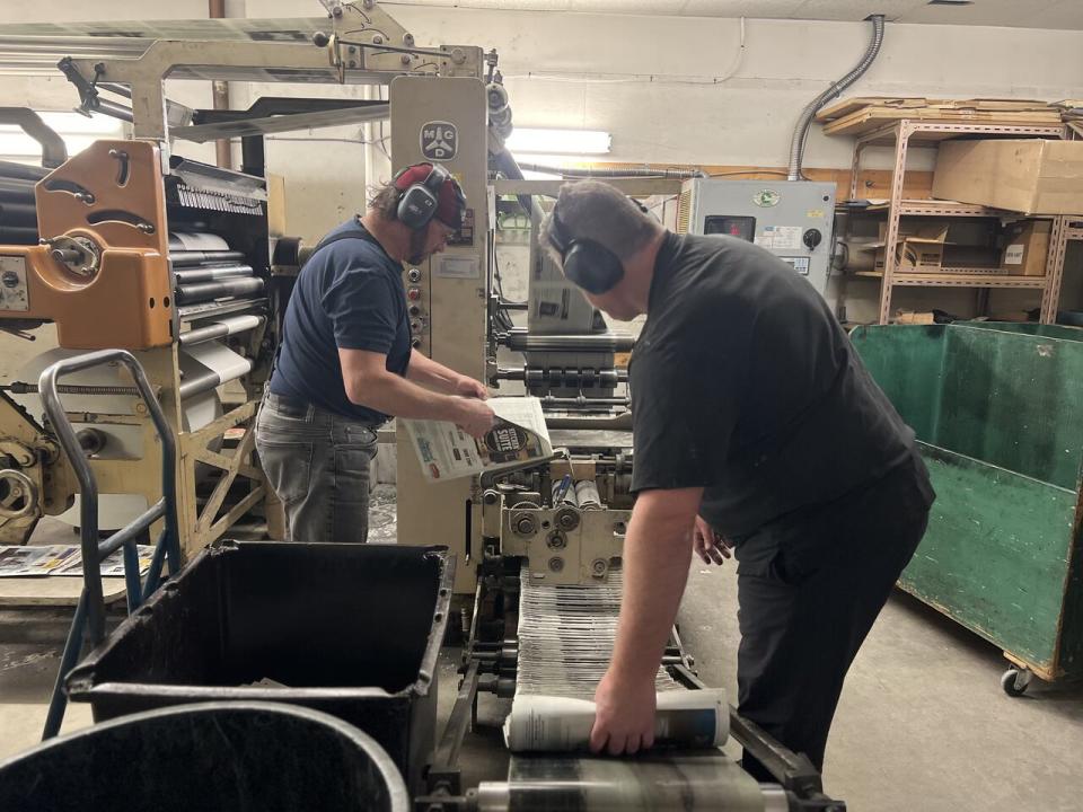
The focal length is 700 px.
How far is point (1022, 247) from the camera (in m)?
4.059
